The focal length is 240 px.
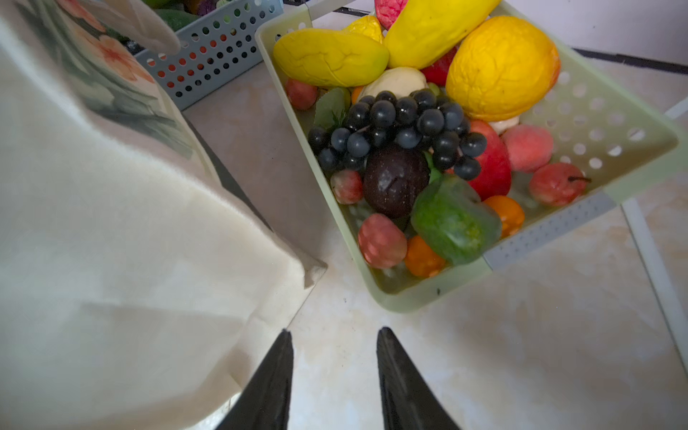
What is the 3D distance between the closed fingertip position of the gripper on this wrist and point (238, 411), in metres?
0.042

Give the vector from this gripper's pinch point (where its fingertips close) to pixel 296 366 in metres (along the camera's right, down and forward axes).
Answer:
(-0.030, 0.077, 0.108)

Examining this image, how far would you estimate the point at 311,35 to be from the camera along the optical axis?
0.231m

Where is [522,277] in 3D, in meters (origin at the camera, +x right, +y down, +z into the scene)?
(0.156, 0.057, 0.200)

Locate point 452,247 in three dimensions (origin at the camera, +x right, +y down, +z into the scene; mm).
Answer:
(56, 19, 114)

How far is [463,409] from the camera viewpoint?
0.175m

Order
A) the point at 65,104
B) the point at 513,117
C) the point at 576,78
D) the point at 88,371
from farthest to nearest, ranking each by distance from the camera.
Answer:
the point at 513,117 > the point at 576,78 > the point at 88,371 > the point at 65,104

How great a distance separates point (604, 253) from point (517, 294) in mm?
78

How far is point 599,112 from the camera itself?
17.2cm

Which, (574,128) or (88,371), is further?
(574,128)

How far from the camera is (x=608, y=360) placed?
0.172 meters

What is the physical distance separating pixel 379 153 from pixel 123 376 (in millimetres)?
185

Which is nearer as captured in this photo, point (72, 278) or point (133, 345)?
point (72, 278)

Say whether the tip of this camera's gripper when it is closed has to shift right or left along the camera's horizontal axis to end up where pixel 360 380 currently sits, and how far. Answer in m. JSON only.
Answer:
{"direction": "right", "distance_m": 0.022}

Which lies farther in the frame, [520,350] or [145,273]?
[520,350]

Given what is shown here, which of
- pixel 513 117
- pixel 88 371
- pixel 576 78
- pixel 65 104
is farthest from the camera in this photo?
pixel 513 117

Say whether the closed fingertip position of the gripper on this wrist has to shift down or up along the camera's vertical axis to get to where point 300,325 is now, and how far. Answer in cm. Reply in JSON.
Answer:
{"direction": "down", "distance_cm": 5.1}

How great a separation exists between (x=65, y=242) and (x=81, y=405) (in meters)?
0.063

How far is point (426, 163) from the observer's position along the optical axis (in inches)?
7.62

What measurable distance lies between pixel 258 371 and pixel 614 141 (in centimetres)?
25.8

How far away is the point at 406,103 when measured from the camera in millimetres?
174

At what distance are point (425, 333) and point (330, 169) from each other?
15.0 cm

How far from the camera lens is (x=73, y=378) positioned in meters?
0.079

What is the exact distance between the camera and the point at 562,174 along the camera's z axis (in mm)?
195

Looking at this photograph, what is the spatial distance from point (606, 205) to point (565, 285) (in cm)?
8.9

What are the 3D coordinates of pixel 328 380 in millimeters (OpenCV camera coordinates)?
(-5, 134, 195)

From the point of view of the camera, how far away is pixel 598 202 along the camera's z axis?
136 millimetres
